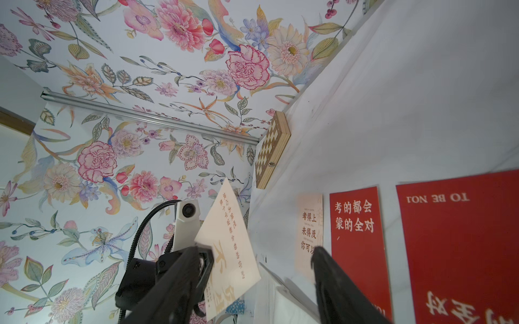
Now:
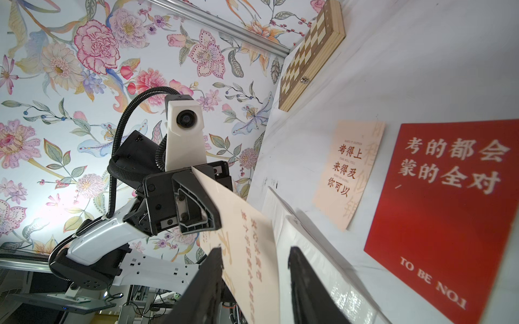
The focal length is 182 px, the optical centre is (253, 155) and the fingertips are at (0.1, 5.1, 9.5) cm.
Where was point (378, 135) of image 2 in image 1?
[320, 202]
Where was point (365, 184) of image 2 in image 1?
[322, 241]
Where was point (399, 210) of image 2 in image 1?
[342, 255]
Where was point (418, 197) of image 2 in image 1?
[348, 243]
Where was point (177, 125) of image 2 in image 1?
[183, 216]
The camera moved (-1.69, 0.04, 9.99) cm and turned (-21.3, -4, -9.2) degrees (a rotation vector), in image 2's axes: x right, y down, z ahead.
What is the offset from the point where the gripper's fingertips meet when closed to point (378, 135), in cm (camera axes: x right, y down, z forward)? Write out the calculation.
In image 1: (320, 202)
Lens distortion: small
Without the rotation = (320, 202) rotated by (21.3, 4, 9.2) degrees = (329, 145)
Disparity in x = 329 − 378 = -49 px
Pixels from centre = 329 − 253 = 76 px
Depth = (focal length × move right − pixels from centre × move ahead) ÷ disparity = (182 × (-1.69) − 76 × 9.99) ÷ (-49) = (-307.58 − 759.24) ÷ (-49) = -1066.82 ÷ (-49) = 21.8 cm
Right of the camera ≈ 15.0 cm
Down from the camera ≈ -2.2 cm
Offset = (right, down, depth) − fingertips = (15.0, -2.2, 21.8) − (0.1, 5.1, 9.5) = (14.9, -7.3, 12.3) cm
Between the fingers? no
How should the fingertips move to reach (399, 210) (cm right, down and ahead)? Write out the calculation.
In image 1: (342, 255)
Lens distortion: small
Without the rotation = (342, 255) rotated by (21.3, 4, 9.2) degrees = (335, 193)
Disparity in x = 335 − 399 = -64 px
Pixels from centre = 335 − 253 = 82 px
Depth = (focal length × move right − pixels from centre × move ahead) ÷ disparity = (182 × (-1.69) − 82 × 9.99) ÷ (-64) = (-307.58 − 819.18) ÷ (-64) = -1126.76 ÷ (-64) = 17.6 cm
Right of the camera ≈ 14.1 cm
Down from the camera ≈ 5.0 cm
Offset = (right, down, depth) − fingertips = (14.1, 5.0, 17.6) − (0.1, 5.1, 9.5) = (14.0, -0.1, 8.1) cm
Between the fingers? no
